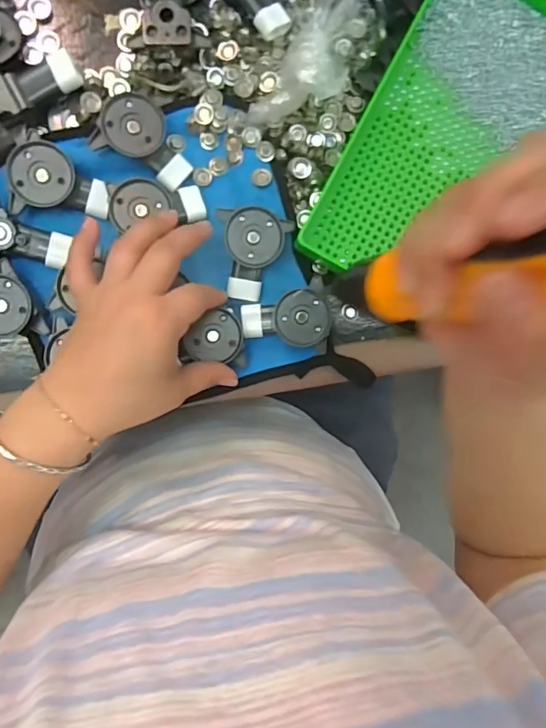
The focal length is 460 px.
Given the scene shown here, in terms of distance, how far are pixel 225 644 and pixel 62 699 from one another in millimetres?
77

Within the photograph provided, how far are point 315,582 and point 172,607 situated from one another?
0.265 ft

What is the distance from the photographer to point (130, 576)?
27.4 centimetres

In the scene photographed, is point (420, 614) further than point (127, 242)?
No

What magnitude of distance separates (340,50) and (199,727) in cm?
43.0

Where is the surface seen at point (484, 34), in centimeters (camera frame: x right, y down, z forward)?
(15.6, -24.3, 34.9)

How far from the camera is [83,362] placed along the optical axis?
0.858 feet

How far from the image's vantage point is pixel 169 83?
0.343m

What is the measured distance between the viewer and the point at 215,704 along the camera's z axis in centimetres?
20.8

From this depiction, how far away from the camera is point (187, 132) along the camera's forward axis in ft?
1.143

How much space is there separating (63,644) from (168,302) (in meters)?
0.192

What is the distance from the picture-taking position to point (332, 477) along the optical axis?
377mm

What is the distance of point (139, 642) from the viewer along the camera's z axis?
228 mm

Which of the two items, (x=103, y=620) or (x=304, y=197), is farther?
(x=304, y=197)

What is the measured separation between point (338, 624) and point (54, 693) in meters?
0.140

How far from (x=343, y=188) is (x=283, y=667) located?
0.318 m

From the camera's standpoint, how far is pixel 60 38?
0.339m

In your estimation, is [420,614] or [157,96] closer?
[420,614]

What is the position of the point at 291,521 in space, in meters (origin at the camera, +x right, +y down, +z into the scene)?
(0.012, 0.111, 0.319)

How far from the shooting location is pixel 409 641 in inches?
9.01

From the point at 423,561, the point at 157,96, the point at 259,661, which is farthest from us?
the point at 157,96

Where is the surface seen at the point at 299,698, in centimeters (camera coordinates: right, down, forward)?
(1.2, 15.8, 21.2)

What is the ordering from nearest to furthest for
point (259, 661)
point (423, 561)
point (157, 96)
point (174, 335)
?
point (259, 661) < point (174, 335) < point (423, 561) < point (157, 96)
